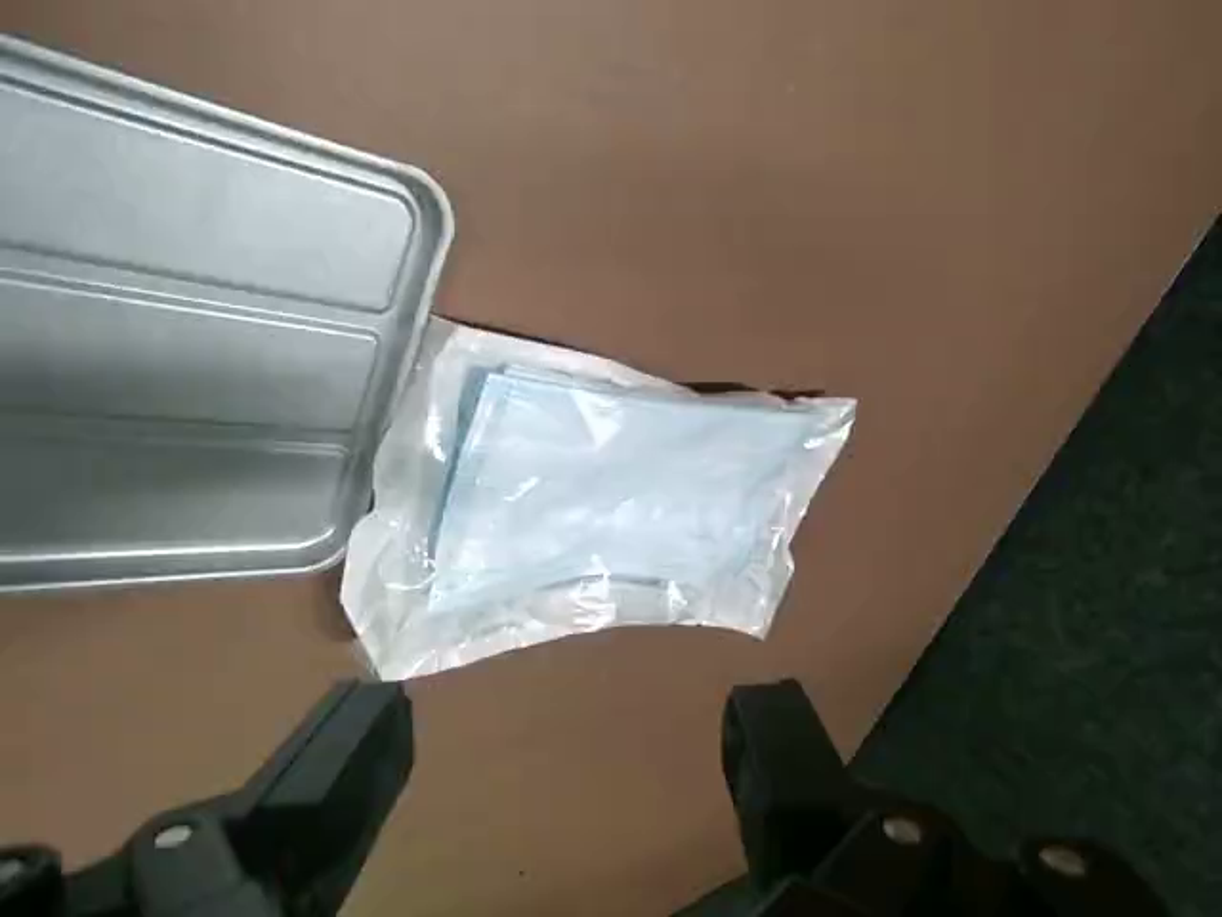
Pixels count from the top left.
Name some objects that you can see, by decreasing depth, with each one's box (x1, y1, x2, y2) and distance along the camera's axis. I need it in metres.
1. clear plastic mask package: [342, 319, 855, 680]; 0.276 m
2. silver metal tray: [0, 36, 453, 590]; 0.205 m

